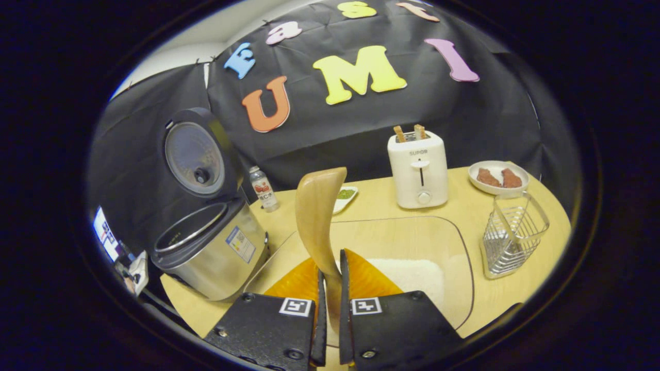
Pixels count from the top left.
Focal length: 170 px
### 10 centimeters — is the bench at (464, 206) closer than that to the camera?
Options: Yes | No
No

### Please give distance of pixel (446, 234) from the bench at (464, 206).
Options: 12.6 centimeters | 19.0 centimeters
12.6 centimeters

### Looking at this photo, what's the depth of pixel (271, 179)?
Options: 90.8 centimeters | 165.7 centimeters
90.8 centimeters

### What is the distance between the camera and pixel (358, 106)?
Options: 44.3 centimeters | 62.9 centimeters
62.9 centimeters

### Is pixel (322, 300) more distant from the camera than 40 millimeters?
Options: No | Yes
Yes

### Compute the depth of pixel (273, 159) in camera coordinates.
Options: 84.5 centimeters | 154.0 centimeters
84.5 centimeters

